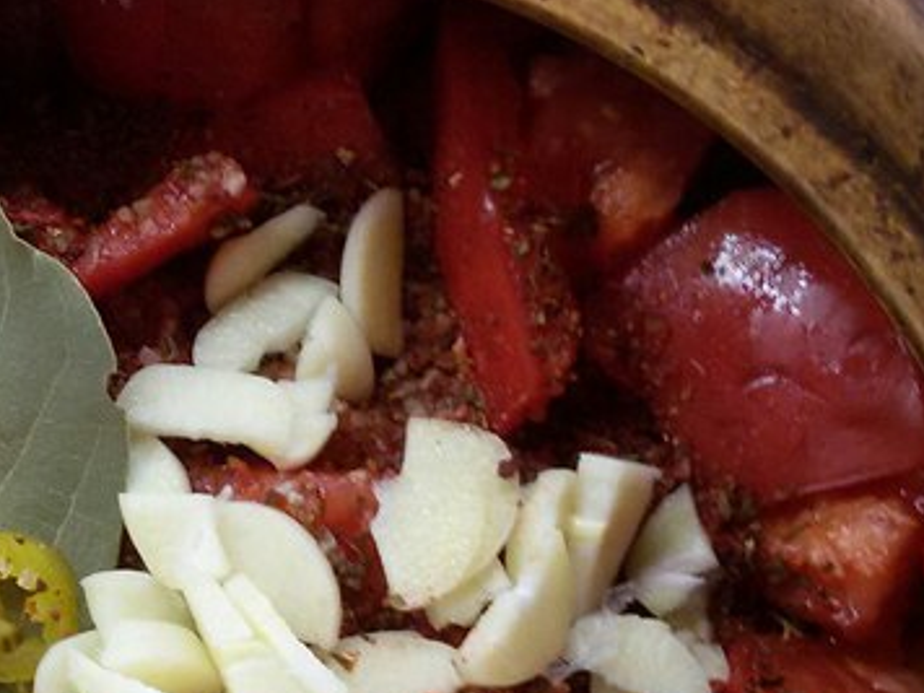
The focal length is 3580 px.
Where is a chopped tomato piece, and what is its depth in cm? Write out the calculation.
Pixel: (494, 227)
Edges: (455, 3), (528, 419)
Span in pixels = sqrt((528 - 455)^2 + (419 - 3)^2) = 422 px
Physical span ≈ 4.5 cm
Depth = focal length * physical span / span in pixels = 3580 * 4.5 / 422 = 38.2 cm
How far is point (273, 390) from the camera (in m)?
0.385
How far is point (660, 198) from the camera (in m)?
0.384
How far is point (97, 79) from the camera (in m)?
0.399
